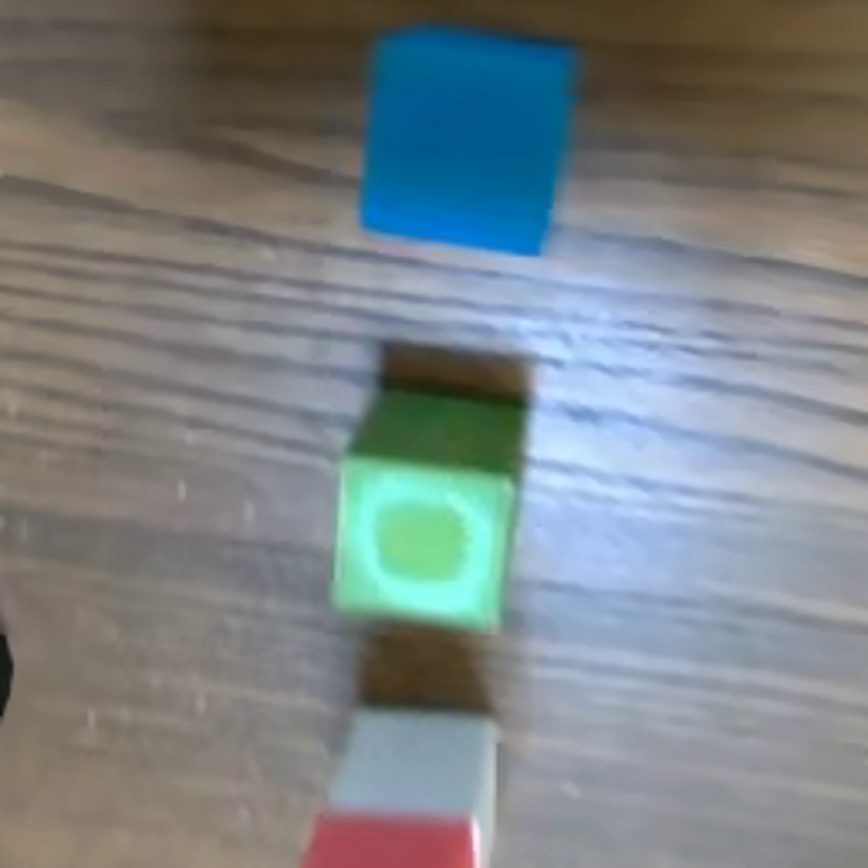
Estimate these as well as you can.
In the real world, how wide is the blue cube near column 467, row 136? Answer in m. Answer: approximately 0.027 metres
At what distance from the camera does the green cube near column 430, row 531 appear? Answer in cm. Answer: approximately 16.5 centimetres
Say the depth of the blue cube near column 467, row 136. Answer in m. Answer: approximately 0.147 metres
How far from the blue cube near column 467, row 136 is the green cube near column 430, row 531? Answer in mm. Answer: approximately 60 millimetres
